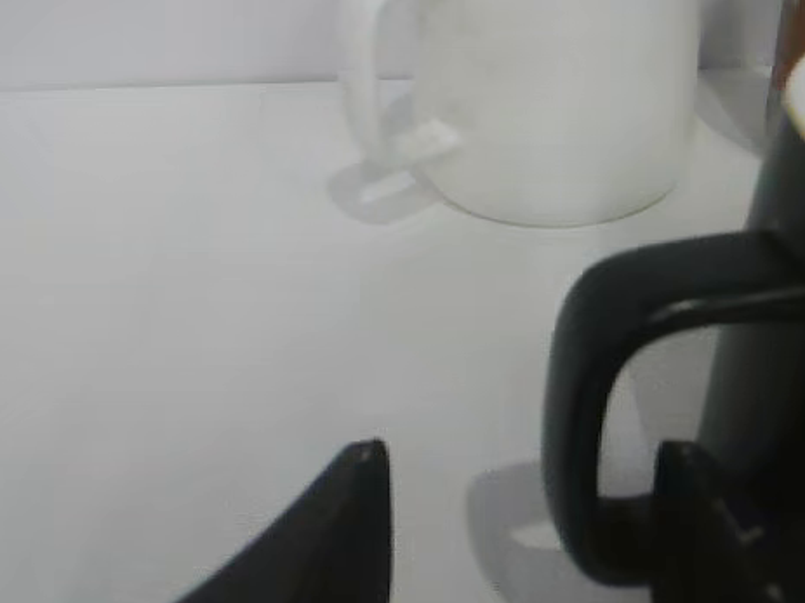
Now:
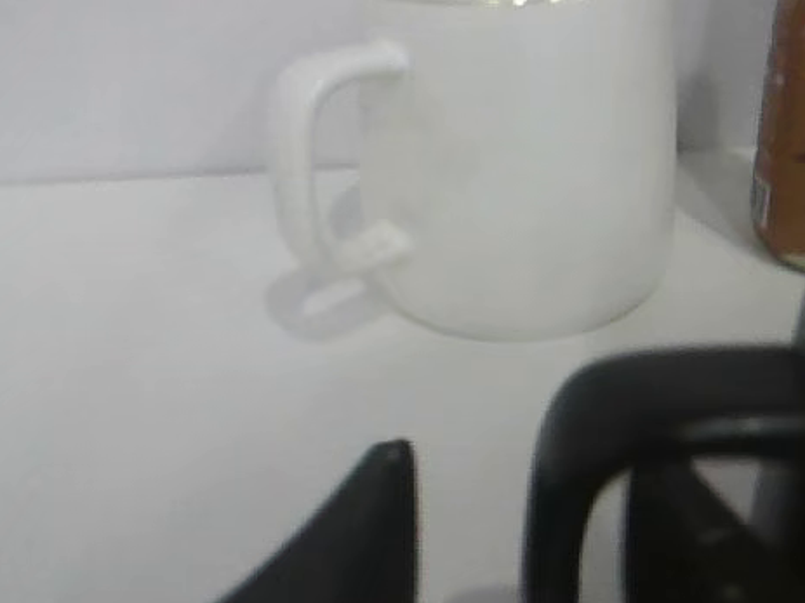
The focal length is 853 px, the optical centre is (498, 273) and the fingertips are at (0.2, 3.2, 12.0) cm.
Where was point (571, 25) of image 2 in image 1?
out of view
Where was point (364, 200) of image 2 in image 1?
[416, 100]
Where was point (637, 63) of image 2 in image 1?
out of view
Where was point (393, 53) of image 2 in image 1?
out of view
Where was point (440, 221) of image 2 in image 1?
[484, 118]
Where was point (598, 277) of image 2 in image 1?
[623, 172]
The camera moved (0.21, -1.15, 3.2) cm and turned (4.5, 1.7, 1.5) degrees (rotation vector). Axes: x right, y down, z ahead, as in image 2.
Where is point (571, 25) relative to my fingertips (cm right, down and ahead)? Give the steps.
Match in image 1: out of view, so can't triangulate
Depth by eye ≈ 19.2 cm
Right of the camera = (x - centre x) × depth / focal length = (571 - 498) × 19.2 / 853 = 1.6 cm
Down from the camera = (y - centre y) × depth / focal length = (25 - 273) × 19.2 / 853 = -5.6 cm
Offset = (right, down, depth) - fingertips = (1.6, -5.6, 19.2) - (0.2, 3.2, 12.0) = (1.4, -8.8, 7.2) cm
Would closing now pinch that exact spot? no
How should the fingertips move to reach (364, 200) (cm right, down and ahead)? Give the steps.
Match in image 1: (416, 100)
Lens distortion: small
Corrected for the turn = (416, 100) rotated by (-4.5, -1.7, -1.5) degrees = (388, 171)
Disparity in y = 171 - 200 = -29 px
Pixels from centre = 171 - 273 = -102 px
Depth = (focal length × move down - pixels from centre × move ahead) / disparity = (853 × (-1.15) - (-102) × 3.2) / (-29) = (-980.95 - (-326.4)) / (-29) = -654.55 / (-29) = 22.6 cm
Right of the camera = (x - centre x) × depth / focal length = (364 - 498) × 22.6 / 853 = -3.6 cm
Down from the camera = (y - centre y) × depth / focal length = (200 - 273) × 22.6 / 853 = -1.9 cm
Offset = (right, down, depth) - fingertips = (-3.6, -1.9, 22.6) - (0.2, 3.2, 12.0) = (-3.8, -5.1, 10.6) cm
Would closing now pinch that exact spot? no
